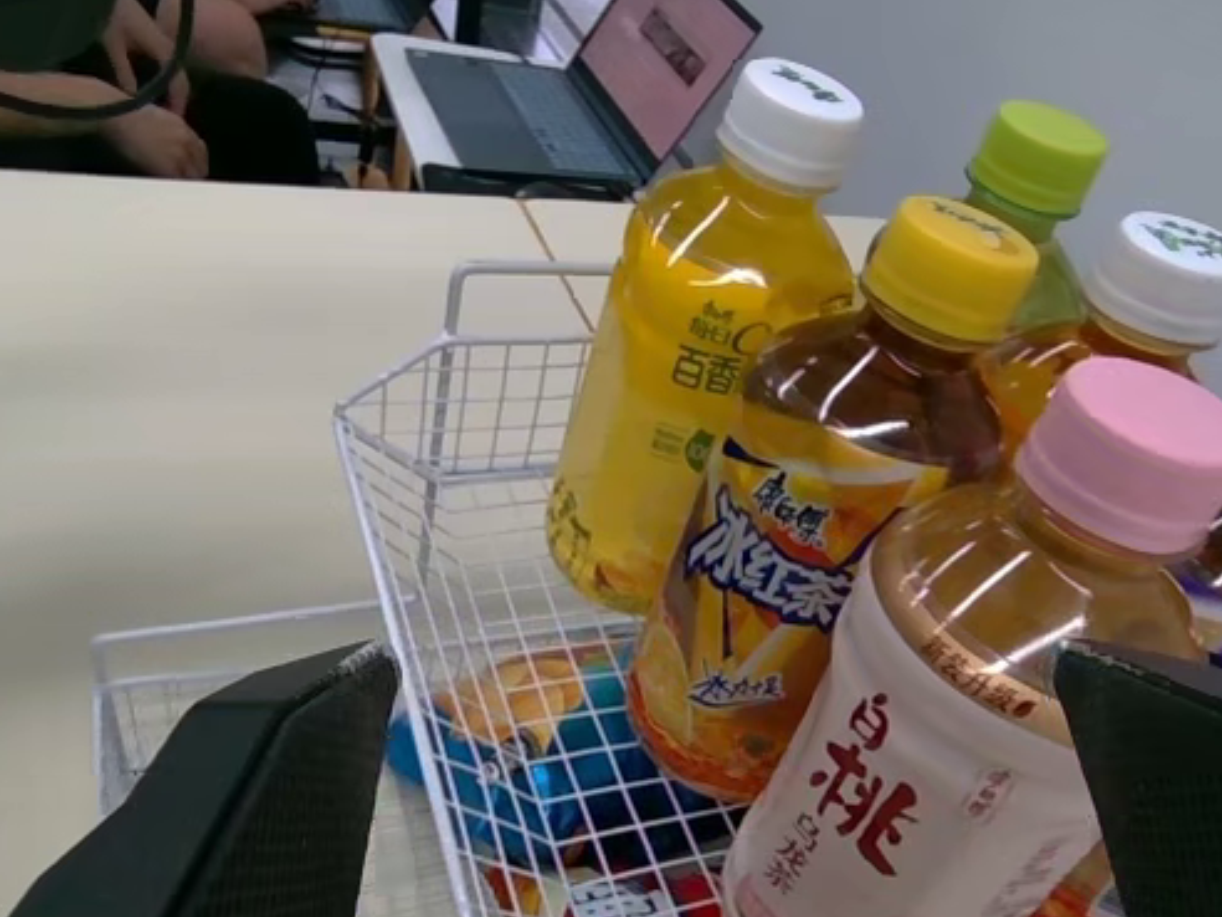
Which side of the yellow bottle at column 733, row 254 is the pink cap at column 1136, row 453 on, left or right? right
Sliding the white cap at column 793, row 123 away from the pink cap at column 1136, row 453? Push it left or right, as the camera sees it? left
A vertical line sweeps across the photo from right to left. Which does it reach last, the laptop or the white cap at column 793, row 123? the laptop
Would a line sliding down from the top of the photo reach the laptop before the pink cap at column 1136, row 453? yes
